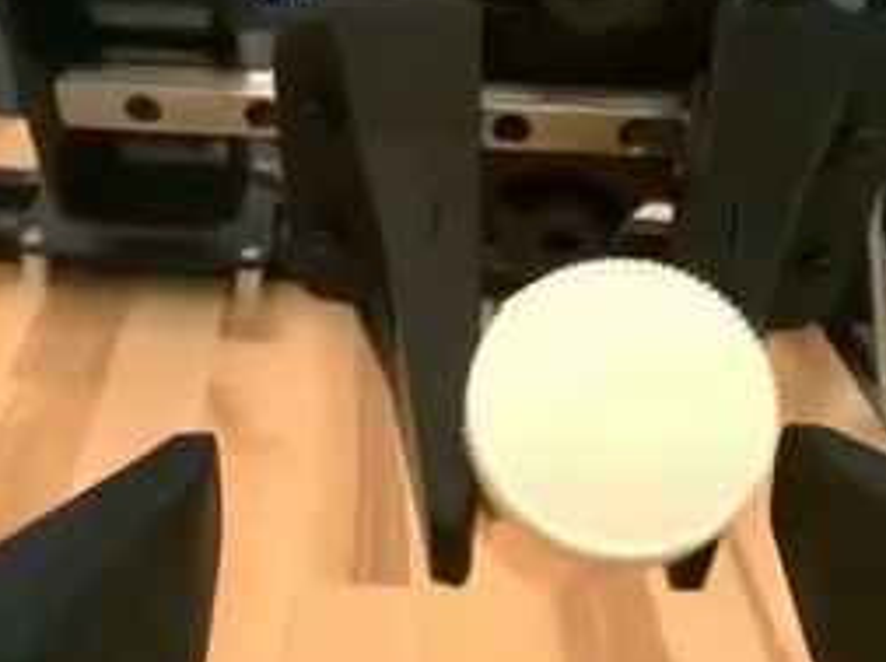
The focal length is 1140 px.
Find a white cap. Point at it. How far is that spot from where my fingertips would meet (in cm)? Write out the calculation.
Where the fingertips would meet: pixel (498, 482), depth ≈ 11.0 cm
White cap: pixel (618, 376), depth ≈ 9.5 cm
Ahead = object depth − fingertip depth = 9.5 − 11.0 = -1.5 cm
Right of the fingertips ≈ 0.9 cm
Down from the fingertips ≈ -1.1 cm
Total distance = √(ahead² + right² + down²) = √((-1.5)² + 0.9² + (-1.1)²) = 2.1 cm
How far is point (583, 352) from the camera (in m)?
0.10
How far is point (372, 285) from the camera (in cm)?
15.7
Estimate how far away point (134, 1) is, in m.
0.18
